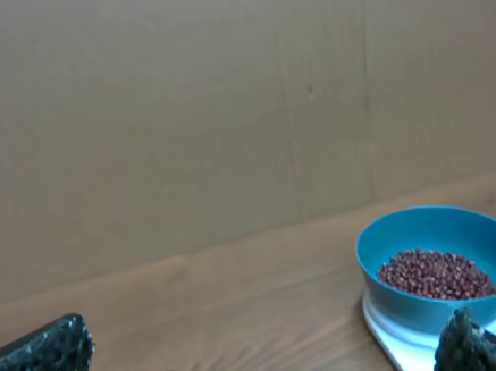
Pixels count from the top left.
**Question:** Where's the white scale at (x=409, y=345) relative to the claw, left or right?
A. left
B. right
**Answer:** B

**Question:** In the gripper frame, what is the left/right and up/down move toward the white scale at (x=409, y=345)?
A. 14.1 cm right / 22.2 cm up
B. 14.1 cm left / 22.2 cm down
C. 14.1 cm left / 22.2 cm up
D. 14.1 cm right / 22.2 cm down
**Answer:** D

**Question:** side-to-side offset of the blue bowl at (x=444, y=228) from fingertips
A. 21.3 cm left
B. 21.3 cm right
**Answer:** B

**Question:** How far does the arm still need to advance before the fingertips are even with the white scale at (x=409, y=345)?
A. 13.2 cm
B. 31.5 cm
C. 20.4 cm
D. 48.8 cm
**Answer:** C

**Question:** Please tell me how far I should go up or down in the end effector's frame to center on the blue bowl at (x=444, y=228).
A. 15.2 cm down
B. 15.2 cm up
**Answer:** A

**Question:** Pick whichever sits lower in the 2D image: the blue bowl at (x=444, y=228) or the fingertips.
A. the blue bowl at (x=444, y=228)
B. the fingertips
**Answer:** B

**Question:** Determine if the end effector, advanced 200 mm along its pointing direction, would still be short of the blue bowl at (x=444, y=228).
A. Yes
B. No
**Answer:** A

